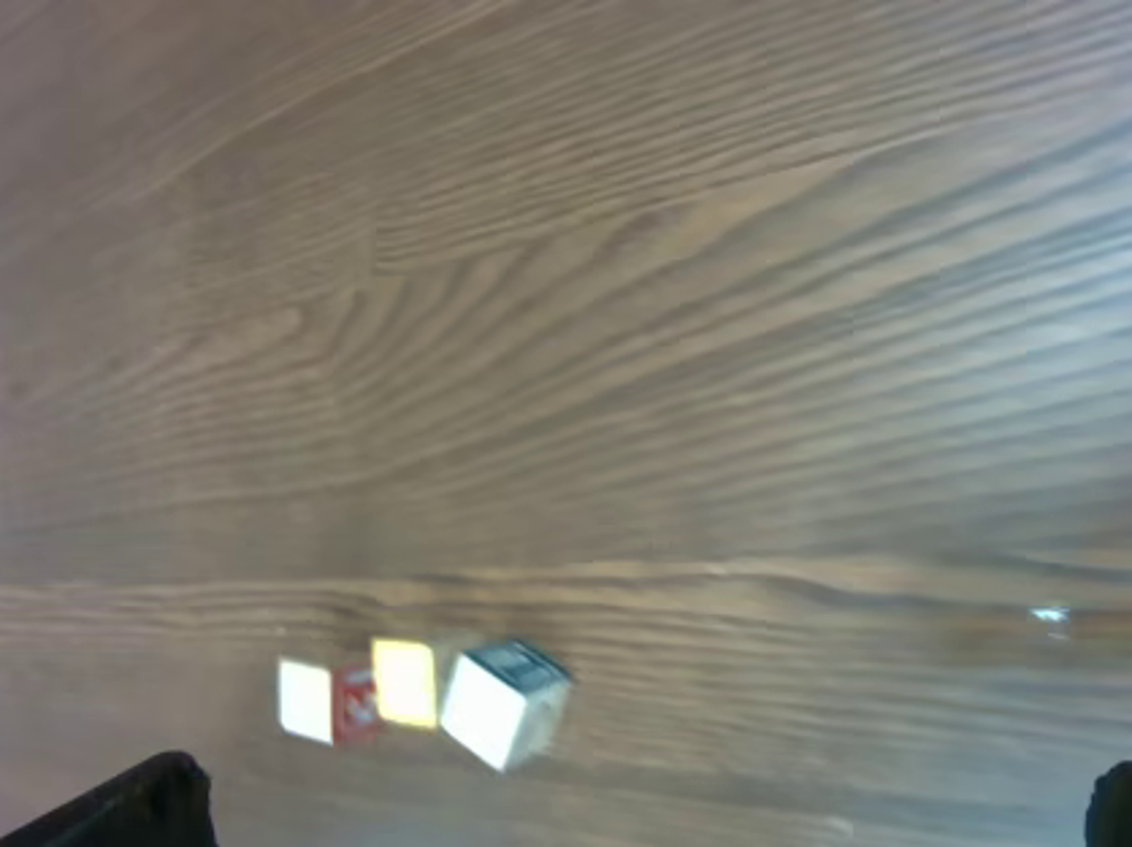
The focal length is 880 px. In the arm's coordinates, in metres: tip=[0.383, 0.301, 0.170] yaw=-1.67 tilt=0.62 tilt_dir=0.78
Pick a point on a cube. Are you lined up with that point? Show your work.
Cube: at (507, 691)
Where the gripper would land if it went straight down: (972, 580)
Offset right in the picture ≈ -0.148 m
Offset up in the picture ≈ -0.048 m
Picture right, in the arm's axes = (cos(yaw), sin(yaw)) = (cos(-1.67), sin(-1.67)) = (-0.099, -0.995)
Picture up, in the arm's axes = (-sin(yaw), cos(yaw)) = (0.995, -0.099)
Move = offset right * picture right + offset up * picture up = -0.148 * (-0.099, -0.995) + (-0.048) * (0.995, -0.099) = (-0.033, 0.152) m
New position = tip + move = (0.383, 0.301) + (-0.033, 0.152) = (0.350, 0.453) m
Distance to move = sqrt((-0.033)^2 + 0.152^2) = 0.156 m
Lined up (within 0.02 m)? 0.156 >= 0.02, so no
